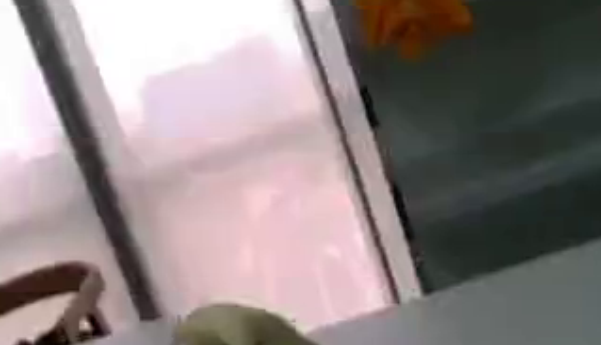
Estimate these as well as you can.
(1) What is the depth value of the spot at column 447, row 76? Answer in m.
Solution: 1.55
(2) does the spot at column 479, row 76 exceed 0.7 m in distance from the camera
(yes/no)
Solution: Yes.
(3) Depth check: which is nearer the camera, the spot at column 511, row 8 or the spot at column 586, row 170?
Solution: spot at column 586, row 170
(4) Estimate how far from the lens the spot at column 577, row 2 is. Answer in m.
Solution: 1.55
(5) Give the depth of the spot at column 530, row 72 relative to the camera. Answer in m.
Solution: 1.56
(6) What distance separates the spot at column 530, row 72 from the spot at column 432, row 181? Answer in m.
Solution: 0.43
